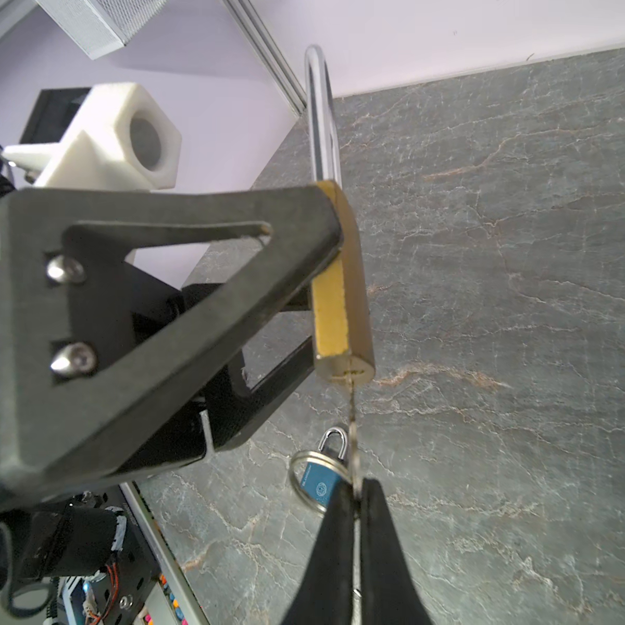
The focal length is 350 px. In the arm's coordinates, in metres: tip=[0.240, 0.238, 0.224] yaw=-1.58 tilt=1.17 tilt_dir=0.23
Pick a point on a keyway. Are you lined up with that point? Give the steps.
Keyway: pixel (347, 373)
Spot straight below the gripper: (501, 548)
Gap right in the image ≈ 0.012 m, ignoring height (the point only appears left of the landing spot because of the viewpoint)
Gap up in the image ≈ 0.023 m
Image right, in the arm's axes = (cos(yaw), sin(yaw)) = (cos(-1.58), sin(-1.58)) = (-0.009, -1.000)
Image up, in the arm's axes = (-sin(yaw), cos(yaw)) = (1.000, -0.009)
Move = gap right · image right + gap up · image up = 0.012 · (-0.009, -1.000) + 0.023 · (1.000, -0.009) = (0.023, -0.012) m
Target = tip + move = (0.240, 0.238) + (0.023, -0.012) = (0.263, 0.226) m
Length of the move = √(0.023² + (-0.012)²) = 0.026 m
Lined up (within 0.02 m)? 0.026 ≥ 0.02, so no
